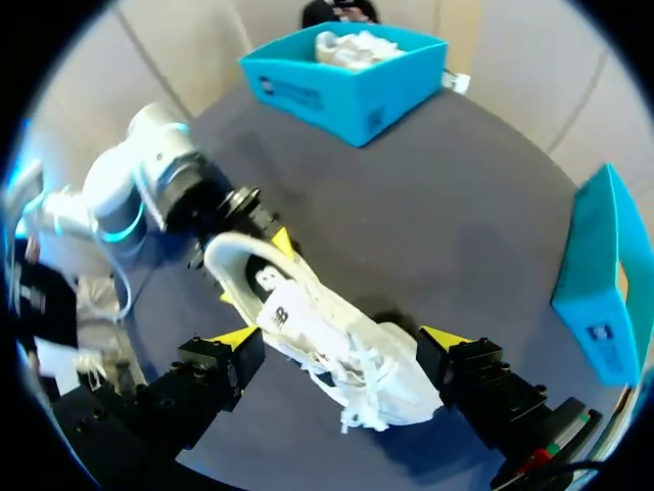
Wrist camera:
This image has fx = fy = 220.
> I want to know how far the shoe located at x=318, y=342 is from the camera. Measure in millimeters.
Roughly 166 millimeters
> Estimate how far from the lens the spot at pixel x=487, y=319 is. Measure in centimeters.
Roughly 22.5 centimeters
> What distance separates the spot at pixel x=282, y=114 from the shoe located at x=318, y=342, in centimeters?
Roughly 45.7 centimeters
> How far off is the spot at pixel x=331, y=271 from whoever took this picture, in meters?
Roughly 0.275 meters
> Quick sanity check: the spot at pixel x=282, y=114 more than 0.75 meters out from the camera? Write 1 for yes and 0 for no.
0
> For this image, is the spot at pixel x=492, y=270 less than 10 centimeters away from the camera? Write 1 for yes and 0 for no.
0
